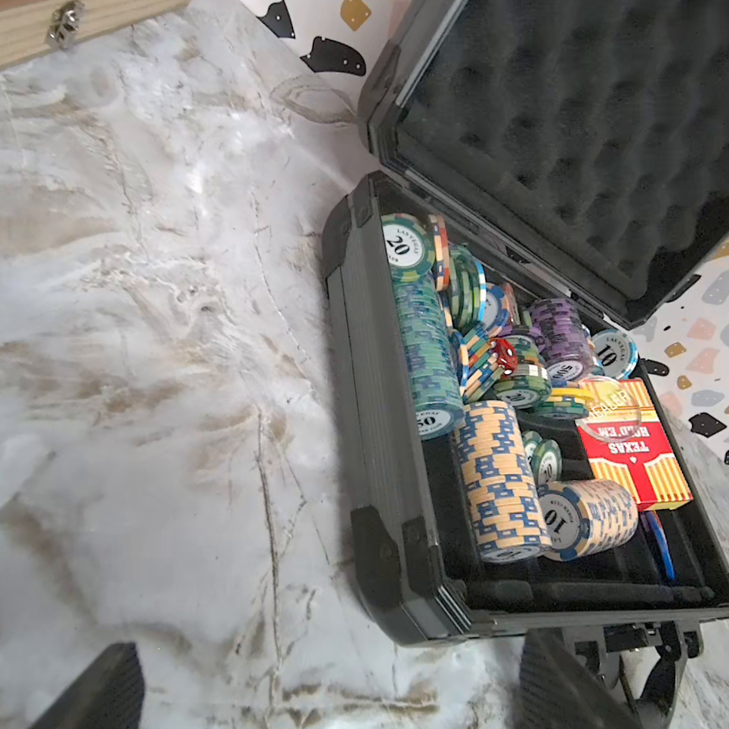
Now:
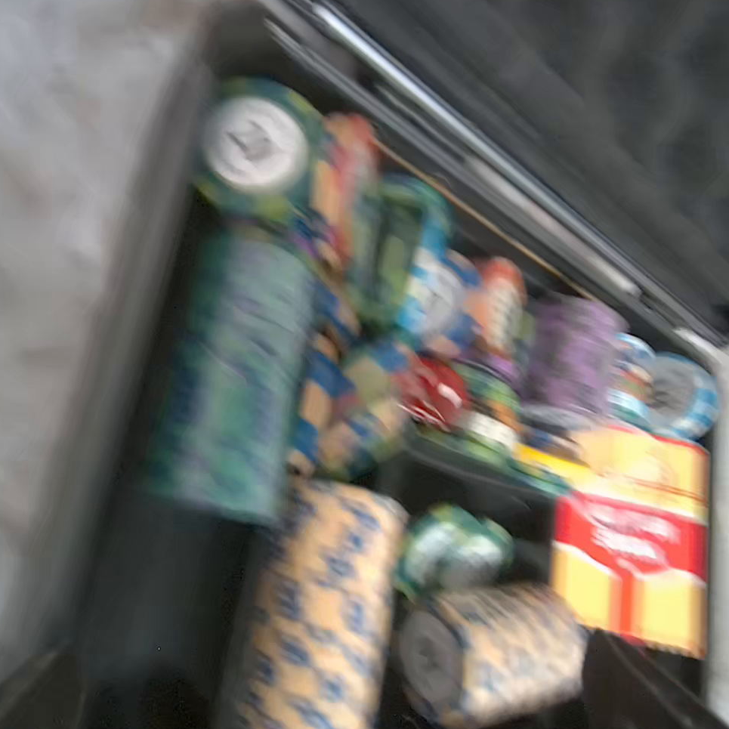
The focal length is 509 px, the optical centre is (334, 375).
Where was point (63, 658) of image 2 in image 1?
on the gripper
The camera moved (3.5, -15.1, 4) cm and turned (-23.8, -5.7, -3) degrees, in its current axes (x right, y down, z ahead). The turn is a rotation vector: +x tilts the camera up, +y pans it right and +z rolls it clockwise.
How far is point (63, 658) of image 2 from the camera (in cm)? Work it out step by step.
Match in image 1: it moves with the camera, so can't triangulate
Depth ~ 8.8 cm
